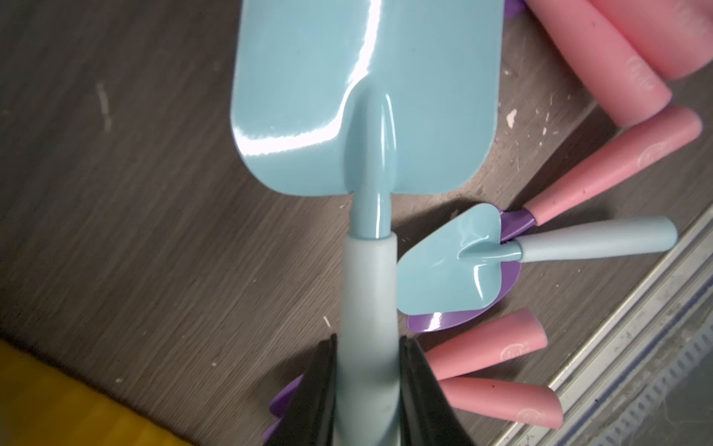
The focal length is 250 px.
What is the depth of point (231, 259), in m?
0.157
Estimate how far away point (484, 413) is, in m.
0.187
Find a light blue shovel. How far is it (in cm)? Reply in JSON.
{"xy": [365, 103], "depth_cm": 7.1}
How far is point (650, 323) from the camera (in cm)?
23.2
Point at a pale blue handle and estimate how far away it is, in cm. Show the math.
Position in the image: (640, 234)
Edges: (595, 222), (598, 257)
Size in the image = sqrt((598 - 595)^2 + (257 - 222)^2) = 35 px
True size ≈ 2.2 cm
Distance = focal length * true size / size in the image = 250 * 2.2 / 35 = 15.7 cm
